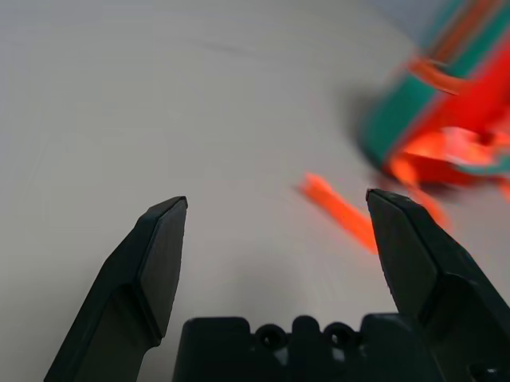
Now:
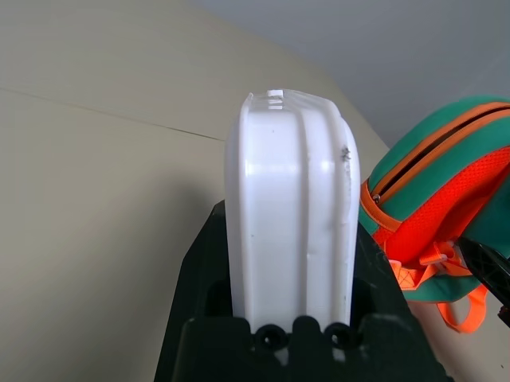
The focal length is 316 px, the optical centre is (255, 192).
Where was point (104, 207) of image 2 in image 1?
[144, 107]
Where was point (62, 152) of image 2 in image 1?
[94, 62]
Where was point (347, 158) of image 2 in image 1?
moved
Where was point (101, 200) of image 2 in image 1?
[140, 102]
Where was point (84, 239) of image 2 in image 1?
[129, 133]
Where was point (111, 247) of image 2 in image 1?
[157, 140]
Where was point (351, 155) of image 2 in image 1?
moved
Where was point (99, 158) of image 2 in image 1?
[130, 68]
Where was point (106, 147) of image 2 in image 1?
[135, 58]
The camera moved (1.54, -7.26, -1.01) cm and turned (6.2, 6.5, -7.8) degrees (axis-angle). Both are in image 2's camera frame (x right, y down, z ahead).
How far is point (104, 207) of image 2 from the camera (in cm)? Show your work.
Same point in image 1: (144, 107)
Lens distortion: small
Corrected for the turn = (144, 107) rotated by (-6.2, -6.5, 7.8) degrees = (116, 123)
Shift in y = 123 − 207 = -84 px
Pixels from centre = 123 − 192 = -69 px
Depth = (focal length × move down − pixels from centre × move ahead) / shift = (316 × (-7.26) − (-69) × (-1.01)) / (-84) = (-2294.16 − 69.69) / (-84) = -2363.85 / (-84) = 28.1 cm
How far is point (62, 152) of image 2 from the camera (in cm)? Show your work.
Same point in image 1: (94, 62)
Lens distortion: small
Corrected for the turn = (94, 62) rotated by (-6.2, -6.5, 7.8) degrees = (72, 70)
Shift in y = 70 − 152 = -82 px
Pixels from centre = 70 − 192 = -122 px
Depth = (focal length × move down − pixels from centre × move ahead) / shift = (316 × (-7.26) − (-122) × (-1.01)) / (-82) = (-2294.16 − 123.22) / (-82) = -2417.38 / (-82) = 29.5 cm
